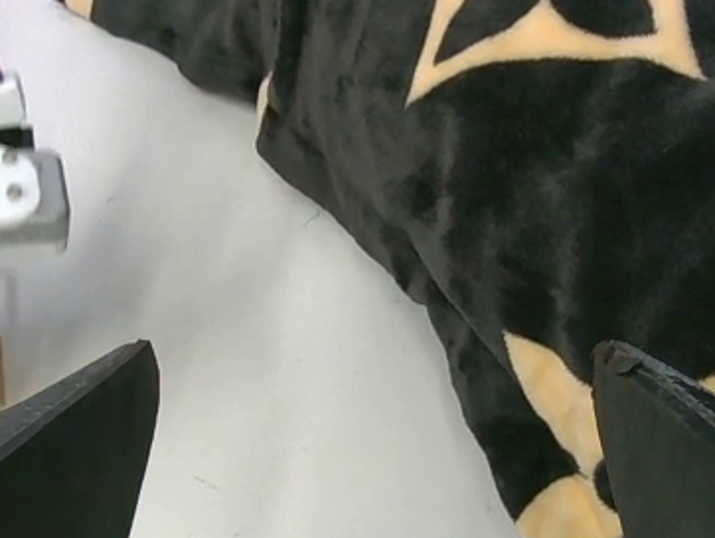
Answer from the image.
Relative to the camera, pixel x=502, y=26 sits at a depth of 32 cm.
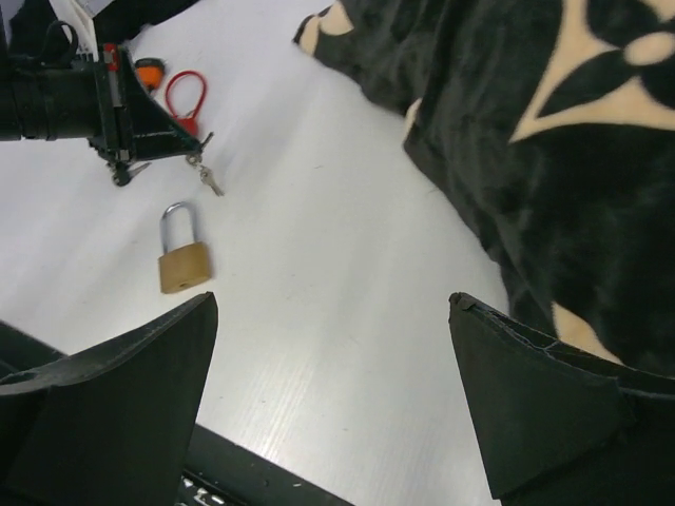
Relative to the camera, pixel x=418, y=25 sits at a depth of 36 cm.
